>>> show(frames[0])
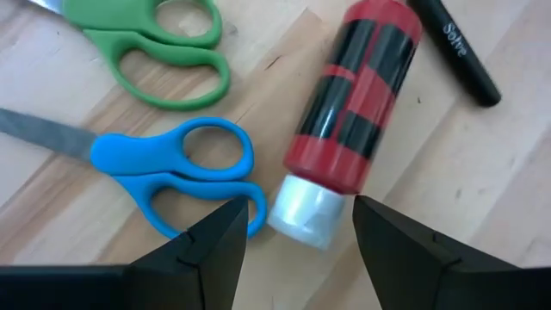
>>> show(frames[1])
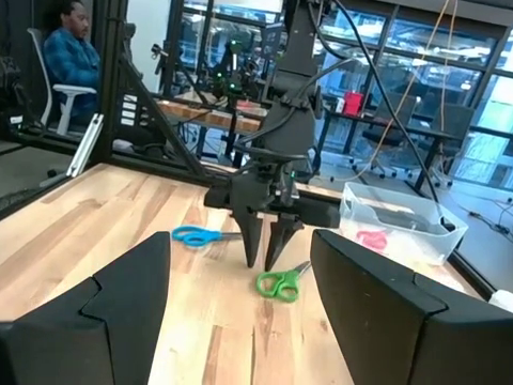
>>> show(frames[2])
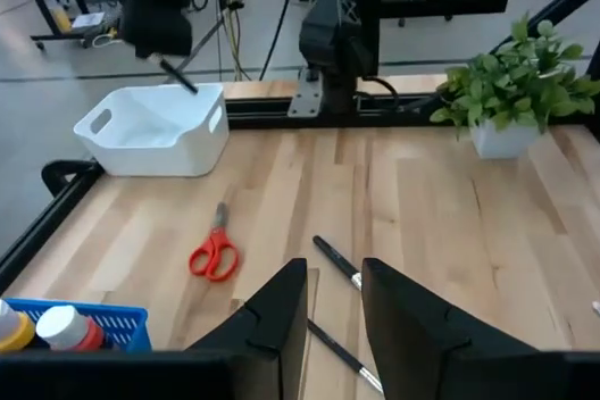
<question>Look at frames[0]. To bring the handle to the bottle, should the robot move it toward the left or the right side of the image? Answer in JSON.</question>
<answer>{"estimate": "right"}</answer>
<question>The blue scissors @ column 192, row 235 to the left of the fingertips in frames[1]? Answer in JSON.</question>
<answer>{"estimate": true}</answer>
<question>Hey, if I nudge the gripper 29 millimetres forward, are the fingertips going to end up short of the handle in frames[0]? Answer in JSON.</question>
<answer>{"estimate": false}</answer>
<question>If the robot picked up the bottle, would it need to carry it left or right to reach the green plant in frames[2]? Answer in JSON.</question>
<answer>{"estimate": "right"}</answer>
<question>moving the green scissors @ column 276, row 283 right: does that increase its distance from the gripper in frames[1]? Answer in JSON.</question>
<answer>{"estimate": true}</answer>
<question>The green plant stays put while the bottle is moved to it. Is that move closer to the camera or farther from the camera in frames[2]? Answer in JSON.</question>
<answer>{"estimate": "farther"}</answer>
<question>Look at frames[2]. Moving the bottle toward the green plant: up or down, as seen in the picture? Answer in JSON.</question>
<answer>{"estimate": "up"}</answer>
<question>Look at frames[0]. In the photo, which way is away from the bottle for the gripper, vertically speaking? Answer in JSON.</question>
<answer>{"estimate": "down"}</answer>
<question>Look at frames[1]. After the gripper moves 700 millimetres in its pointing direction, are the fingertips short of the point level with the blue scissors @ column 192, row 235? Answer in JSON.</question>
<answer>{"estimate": false}</answer>
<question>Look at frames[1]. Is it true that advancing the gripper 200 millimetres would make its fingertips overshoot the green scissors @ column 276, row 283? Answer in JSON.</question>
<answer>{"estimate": false}</answer>
